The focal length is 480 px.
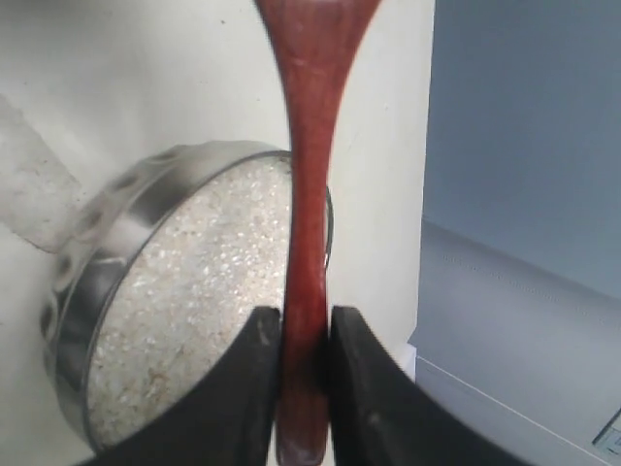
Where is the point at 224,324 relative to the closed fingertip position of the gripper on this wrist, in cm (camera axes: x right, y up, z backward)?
(-3.8, -1.9, -10.0)

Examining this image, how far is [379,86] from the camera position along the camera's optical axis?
1.240 ft

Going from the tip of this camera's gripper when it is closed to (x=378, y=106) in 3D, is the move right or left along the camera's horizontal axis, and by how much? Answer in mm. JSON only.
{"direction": "right", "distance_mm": 57}

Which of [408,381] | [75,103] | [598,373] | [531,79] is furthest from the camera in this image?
[598,373]

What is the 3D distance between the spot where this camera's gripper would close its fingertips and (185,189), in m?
0.064

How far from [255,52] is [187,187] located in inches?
4.82

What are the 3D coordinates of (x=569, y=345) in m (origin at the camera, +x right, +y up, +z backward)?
(0.592, -0.300, -1.099)

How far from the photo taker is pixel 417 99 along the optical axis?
450 mm

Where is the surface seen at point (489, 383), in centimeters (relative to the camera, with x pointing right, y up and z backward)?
(54.5, -51.5, -145.4)

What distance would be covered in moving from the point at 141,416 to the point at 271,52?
185mm

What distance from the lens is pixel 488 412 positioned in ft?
5.137

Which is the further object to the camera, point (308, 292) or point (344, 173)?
point (344, 173)

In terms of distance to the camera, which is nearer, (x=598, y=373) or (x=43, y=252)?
(x=43, y=252)

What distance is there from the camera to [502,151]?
0.792 meters

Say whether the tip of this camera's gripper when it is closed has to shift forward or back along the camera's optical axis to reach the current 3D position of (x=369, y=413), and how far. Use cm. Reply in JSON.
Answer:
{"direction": "back", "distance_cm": 4.8}

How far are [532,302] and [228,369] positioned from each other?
110.6 cm

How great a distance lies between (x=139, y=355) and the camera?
0.169 m

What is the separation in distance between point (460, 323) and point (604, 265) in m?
0.515

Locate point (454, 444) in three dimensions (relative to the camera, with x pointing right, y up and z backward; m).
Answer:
(0.019, -0.031, -0.064)

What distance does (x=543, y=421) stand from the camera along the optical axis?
142.1 cm

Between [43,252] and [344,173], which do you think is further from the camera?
[344,173]

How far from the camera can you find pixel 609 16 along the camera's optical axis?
0.560m

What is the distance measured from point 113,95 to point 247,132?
87mm

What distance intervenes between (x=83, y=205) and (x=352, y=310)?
13.4 cm

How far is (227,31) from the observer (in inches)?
8.97

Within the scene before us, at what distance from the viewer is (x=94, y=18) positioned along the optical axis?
0.174 m

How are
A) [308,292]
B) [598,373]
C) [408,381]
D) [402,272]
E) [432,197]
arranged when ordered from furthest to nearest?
[598,373], [432,197], [402,272], [308,292], [408,381]
